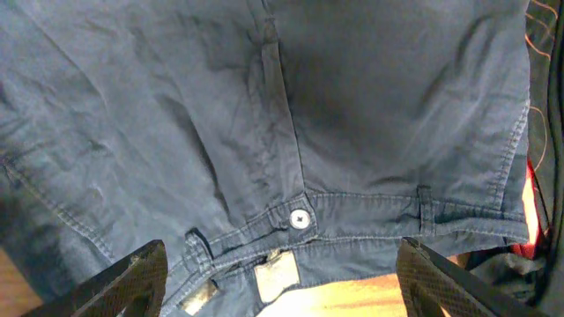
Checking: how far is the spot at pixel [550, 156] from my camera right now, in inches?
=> roughly 9.8 in
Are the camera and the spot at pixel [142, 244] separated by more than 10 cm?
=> yes
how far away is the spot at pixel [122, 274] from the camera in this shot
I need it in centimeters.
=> roughly 6.4 cm
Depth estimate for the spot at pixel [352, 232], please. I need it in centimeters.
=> roughly 25.0 cm
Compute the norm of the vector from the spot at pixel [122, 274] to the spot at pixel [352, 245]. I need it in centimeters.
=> roughly 22.3 cm
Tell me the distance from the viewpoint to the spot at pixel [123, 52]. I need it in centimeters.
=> roughly 24.8 cm
